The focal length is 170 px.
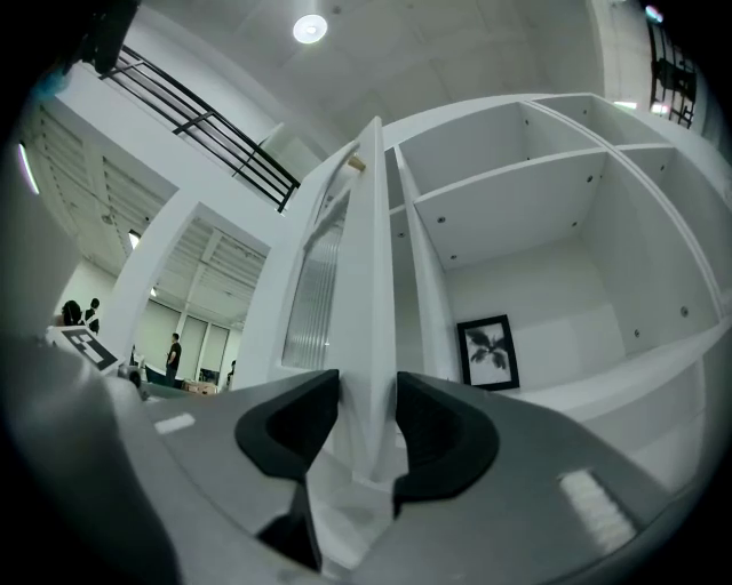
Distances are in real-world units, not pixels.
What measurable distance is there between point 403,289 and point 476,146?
0.487m

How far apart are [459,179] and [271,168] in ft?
8.004

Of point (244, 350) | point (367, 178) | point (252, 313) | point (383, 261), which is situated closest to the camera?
point (383, 261)

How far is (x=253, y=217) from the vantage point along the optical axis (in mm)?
1385

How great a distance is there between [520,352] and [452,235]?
27.7 cm

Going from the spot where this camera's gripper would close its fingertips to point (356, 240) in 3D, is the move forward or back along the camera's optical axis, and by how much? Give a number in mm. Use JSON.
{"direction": "forward", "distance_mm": 42}

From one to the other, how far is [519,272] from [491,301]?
0.100 m

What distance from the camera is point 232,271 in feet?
7.241

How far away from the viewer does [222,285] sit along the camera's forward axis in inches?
101.60

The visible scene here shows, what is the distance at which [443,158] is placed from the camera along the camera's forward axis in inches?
16.77

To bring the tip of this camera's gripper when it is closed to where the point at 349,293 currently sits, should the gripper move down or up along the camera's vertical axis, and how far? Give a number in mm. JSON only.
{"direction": "up", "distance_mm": 50}

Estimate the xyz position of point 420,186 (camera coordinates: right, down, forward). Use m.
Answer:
(0.180, -0.346, 0.522)

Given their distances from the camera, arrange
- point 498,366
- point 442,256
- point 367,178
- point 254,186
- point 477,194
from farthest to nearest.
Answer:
point 254,186
point 442,256
point 498,366
point 477,194
point 367,178

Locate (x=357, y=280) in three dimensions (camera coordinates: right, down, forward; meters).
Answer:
(-0.008, -0.007, 0.133)

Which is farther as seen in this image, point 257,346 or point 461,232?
point 257,346

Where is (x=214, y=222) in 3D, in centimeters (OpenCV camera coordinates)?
(-134.1, -58.9, 117.0)

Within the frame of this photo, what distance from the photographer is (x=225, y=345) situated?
4998mm

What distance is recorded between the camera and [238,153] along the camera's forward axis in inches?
58.51

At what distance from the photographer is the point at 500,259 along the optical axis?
361 millimetres

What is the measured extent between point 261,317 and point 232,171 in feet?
5.870

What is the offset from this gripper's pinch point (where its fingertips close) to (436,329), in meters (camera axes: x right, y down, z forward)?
(0.086, -0.006, 0.082)

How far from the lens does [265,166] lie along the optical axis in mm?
1806

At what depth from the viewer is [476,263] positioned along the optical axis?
394 mm

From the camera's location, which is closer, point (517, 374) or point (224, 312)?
point (517, 374)

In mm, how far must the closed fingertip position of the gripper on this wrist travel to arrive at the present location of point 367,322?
32

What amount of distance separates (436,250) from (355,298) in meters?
0.305

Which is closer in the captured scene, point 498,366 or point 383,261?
point 383,261
